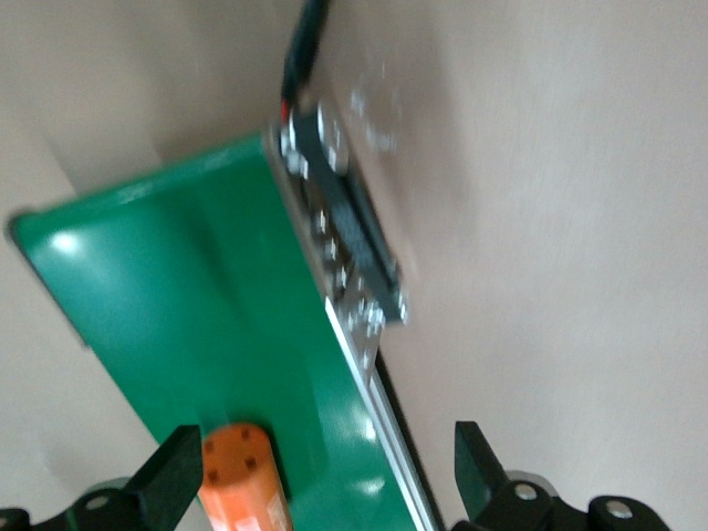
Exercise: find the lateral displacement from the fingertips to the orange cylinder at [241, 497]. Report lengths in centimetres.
left 5.0 cm
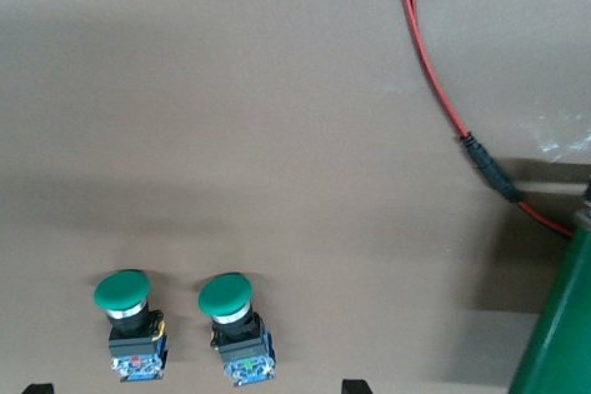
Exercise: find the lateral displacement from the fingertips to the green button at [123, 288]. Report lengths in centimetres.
left 6.4 cm
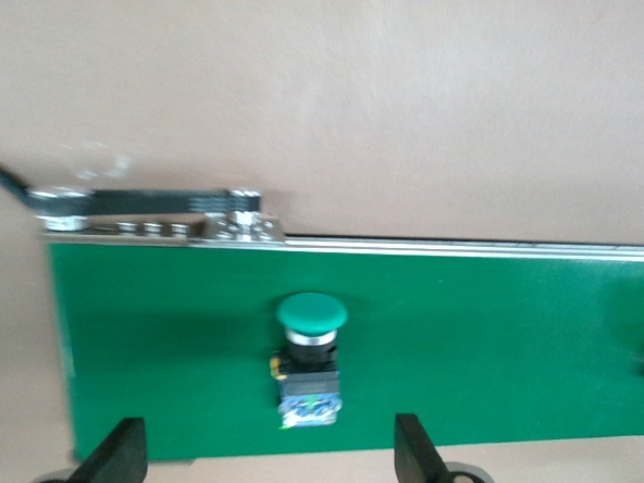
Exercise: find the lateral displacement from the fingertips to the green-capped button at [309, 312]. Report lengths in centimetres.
right 1.6 cm
